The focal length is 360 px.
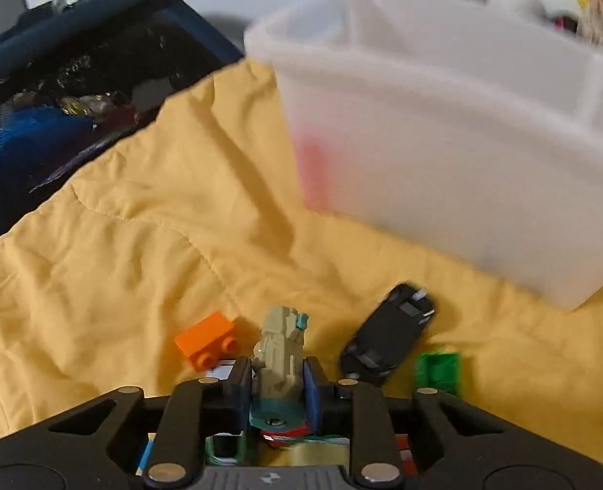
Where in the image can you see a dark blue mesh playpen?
(12, 114)

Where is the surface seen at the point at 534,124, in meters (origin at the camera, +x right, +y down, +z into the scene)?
(0.098, -0.052, 0.124)

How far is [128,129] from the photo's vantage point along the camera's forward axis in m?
0.62

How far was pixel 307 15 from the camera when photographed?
20.9 cm

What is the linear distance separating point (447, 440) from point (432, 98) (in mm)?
141

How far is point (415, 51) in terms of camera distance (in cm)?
27.9

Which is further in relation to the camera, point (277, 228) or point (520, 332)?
point (277, 228)

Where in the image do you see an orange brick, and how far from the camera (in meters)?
(208, 339), 0.183 meters

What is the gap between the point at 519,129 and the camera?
13.3 centimetres

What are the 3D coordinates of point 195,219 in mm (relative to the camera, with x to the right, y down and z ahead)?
(-76, -19, 256)

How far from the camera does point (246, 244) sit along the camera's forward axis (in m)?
0.23

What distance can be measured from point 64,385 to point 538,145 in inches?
11.03

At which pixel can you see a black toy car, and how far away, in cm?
[388,336], 18.2 cm

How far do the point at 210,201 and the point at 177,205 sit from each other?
2.7 cm

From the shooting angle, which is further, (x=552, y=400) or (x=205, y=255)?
(x=205, y=255)

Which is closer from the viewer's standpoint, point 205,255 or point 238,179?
point 205,255

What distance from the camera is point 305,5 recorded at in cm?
20.6

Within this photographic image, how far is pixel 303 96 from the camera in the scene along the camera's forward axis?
193 mm

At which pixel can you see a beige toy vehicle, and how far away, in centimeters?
(281, 344), 13.0 centimeters

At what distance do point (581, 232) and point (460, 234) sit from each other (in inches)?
3.17

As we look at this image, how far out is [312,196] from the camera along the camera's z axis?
0.27 meters

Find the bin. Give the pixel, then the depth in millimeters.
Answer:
[452, 149], 170 millimeters
